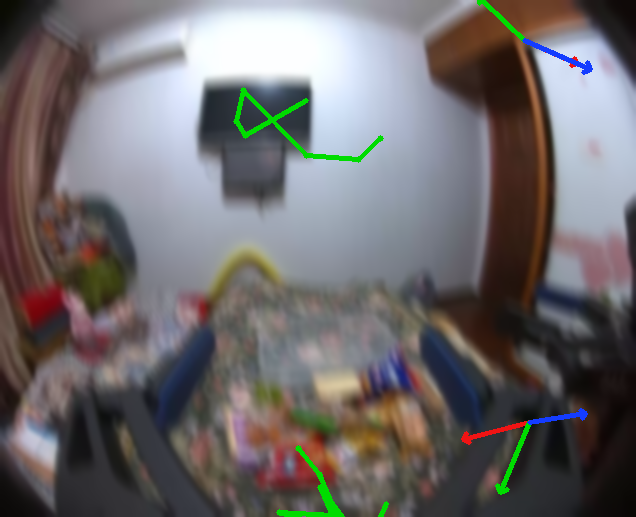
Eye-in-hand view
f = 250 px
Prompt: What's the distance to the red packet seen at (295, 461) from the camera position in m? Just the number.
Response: 0.22

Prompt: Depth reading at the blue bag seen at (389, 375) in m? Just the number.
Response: 0.32

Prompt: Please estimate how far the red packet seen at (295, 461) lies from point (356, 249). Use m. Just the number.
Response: 1.61

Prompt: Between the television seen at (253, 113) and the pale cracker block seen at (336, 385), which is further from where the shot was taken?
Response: television

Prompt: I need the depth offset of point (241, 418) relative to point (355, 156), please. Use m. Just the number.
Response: -1.31

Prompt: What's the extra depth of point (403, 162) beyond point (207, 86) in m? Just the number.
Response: 0.49

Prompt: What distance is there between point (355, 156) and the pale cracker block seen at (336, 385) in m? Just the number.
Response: 1.56

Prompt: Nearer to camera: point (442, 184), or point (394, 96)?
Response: point (394, 96)

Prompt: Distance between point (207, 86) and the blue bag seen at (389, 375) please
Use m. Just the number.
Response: 1.77

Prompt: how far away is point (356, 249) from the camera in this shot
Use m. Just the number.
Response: 1.77

